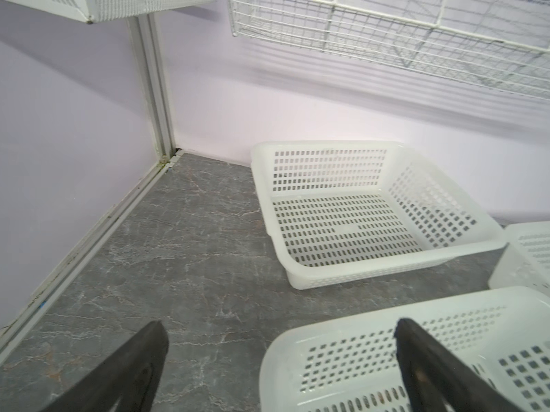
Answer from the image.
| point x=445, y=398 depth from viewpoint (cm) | 6.8 |
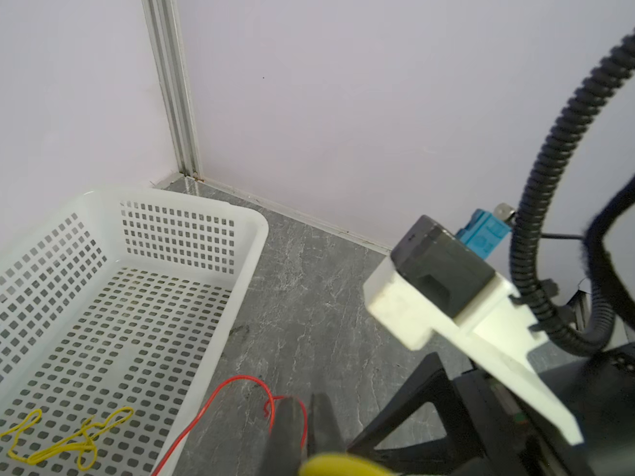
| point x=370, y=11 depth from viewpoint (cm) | 41.1 |
